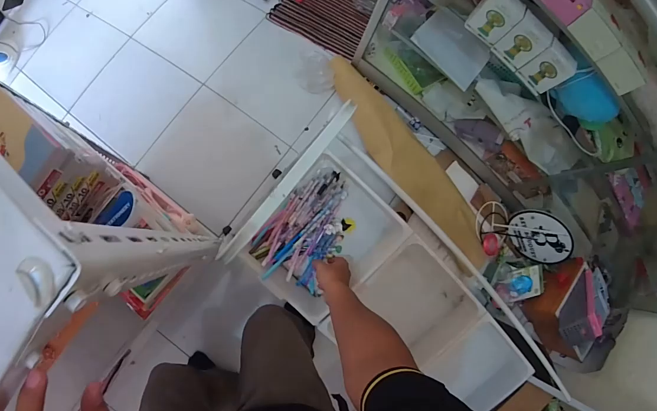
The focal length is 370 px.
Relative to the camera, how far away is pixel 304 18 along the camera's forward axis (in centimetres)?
129.0

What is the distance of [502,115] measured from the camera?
0.96 metres

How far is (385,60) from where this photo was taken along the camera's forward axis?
3.760 ft

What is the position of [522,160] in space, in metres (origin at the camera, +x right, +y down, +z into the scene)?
(0.668, -0.147, 1.099)

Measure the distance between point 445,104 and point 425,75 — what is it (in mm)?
119

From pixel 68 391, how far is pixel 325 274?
1.791 feet

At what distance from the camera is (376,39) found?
112.7cm

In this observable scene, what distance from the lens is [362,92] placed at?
1221 millimetres

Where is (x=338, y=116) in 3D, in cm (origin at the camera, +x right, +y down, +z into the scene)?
(1.4, -10.4, 42.2)

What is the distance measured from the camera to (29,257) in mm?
124

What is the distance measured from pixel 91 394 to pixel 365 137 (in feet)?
3.74

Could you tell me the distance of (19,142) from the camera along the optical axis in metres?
0.31

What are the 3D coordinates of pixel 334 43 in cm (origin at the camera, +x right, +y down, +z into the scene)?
(4.8, -61.5, 130.8)

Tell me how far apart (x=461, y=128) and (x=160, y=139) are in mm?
1051

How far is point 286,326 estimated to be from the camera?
0.70 m

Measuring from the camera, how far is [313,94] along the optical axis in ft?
4.22

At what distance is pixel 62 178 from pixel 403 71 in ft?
3.42
